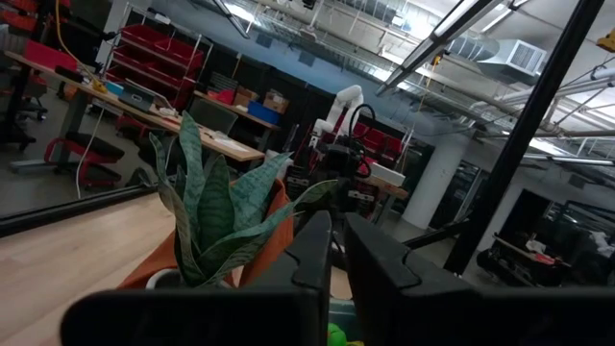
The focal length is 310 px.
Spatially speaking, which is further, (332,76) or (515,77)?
(332,76)

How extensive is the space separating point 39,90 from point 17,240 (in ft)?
10.214

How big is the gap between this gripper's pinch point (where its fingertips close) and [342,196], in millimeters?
483

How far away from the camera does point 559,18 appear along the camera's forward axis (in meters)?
2.610

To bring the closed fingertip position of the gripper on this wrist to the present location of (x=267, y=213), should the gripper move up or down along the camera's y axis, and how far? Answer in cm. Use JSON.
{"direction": "down", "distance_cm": 2.7}

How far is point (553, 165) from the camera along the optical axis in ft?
15.995

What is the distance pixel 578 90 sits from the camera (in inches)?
123.86

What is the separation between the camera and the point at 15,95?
241.9 cm

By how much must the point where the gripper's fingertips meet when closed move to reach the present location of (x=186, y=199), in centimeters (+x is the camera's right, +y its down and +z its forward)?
(-12.8, 0.4, 19.0)

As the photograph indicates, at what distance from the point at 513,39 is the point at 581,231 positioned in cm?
307.9

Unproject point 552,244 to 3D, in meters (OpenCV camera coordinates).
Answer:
(3.615, 1.023, 4.587)

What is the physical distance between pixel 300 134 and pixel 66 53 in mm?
2321

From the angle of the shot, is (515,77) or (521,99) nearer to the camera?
(515,77)

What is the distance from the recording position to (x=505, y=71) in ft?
10.466

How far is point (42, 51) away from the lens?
2.183m

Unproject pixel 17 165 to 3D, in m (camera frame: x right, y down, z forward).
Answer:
(-2.117, -0.074, 2.235)

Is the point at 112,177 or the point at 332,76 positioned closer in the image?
the point at 112,177

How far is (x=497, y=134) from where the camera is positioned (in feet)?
16.229

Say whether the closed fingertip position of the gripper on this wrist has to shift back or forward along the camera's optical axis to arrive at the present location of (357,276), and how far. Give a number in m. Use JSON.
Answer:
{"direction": "back", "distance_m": 0.022}

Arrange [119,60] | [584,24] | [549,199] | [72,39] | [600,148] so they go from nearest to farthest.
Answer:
[584,24] < [72,39] < [119,60] < [600,148] < [549,199]

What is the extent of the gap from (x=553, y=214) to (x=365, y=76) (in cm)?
358.9

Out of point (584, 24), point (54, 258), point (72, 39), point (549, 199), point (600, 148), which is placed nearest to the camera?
point (54, 258)

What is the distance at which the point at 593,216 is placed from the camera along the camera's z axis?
429.9cm

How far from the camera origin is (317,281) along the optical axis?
0.202 ft

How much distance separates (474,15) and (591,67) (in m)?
1.722

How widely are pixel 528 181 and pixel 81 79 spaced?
19.580ft

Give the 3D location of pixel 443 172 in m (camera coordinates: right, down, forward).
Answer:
(2.162, -0.056, 5.010)
